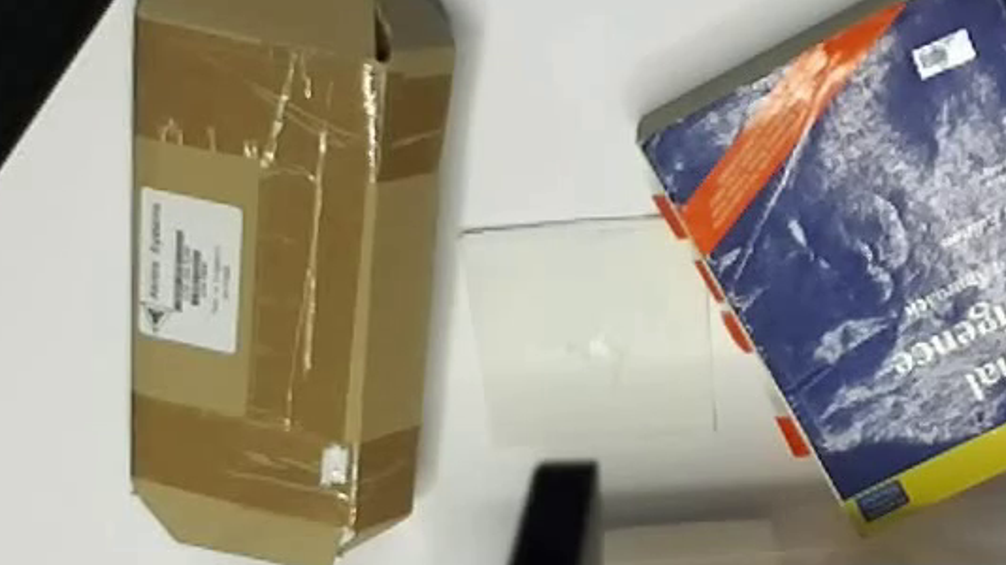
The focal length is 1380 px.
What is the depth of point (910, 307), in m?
0.685
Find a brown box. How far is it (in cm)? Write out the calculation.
Location: (289, 48)
Edges: (134, 242), (432, 267)
Size in the image = √((432 - 134)² + (267 - 242)²) = 299 px
True size ≈ 14.0 cm
Distance from the camera = focal length × true size / size in the image = 1380 × 14.0 / 299 = 64.6 cm
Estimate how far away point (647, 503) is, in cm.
77.8
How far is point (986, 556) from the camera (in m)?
0.752
